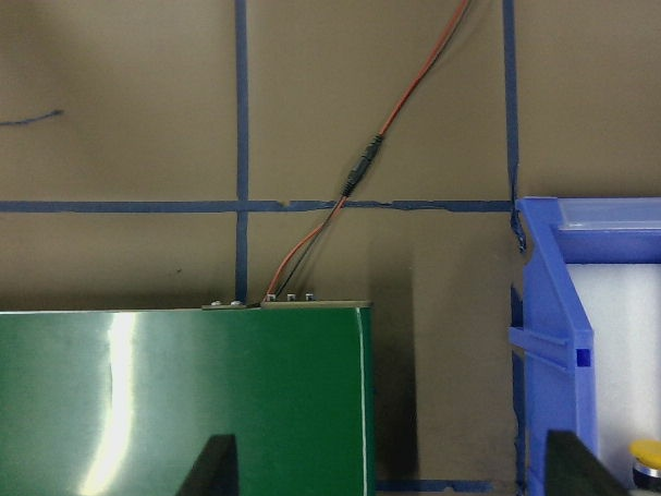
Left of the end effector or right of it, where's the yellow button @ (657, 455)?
right

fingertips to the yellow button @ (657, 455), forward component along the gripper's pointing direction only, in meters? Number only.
0.205

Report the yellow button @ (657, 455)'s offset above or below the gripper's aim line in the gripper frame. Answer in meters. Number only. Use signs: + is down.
0.110

